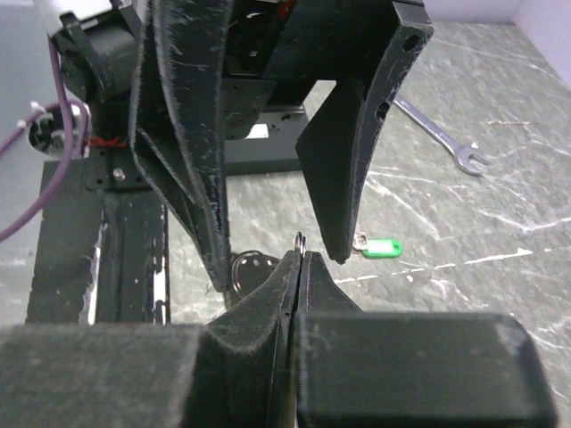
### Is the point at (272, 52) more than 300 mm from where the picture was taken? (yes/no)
no

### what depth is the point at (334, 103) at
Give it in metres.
0.191 m

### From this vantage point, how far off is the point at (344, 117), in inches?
7.3 in

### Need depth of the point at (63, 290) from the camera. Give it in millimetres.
379 mm

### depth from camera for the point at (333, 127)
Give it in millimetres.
193 mm

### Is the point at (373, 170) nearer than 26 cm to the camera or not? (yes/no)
no

